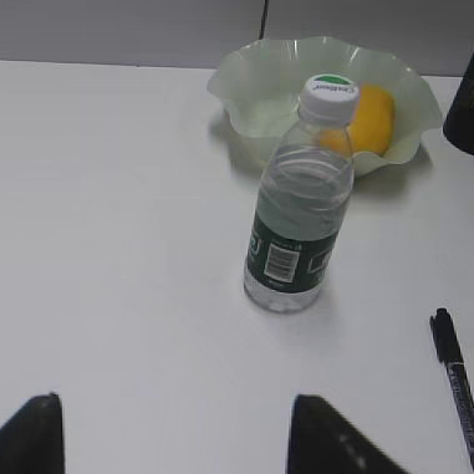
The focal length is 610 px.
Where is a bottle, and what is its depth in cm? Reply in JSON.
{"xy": [307, 174], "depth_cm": 37.5}
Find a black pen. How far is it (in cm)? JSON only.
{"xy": [443, 332], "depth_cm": 43.9}
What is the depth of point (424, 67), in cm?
69.9
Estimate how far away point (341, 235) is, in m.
0.516
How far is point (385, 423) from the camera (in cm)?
39.7
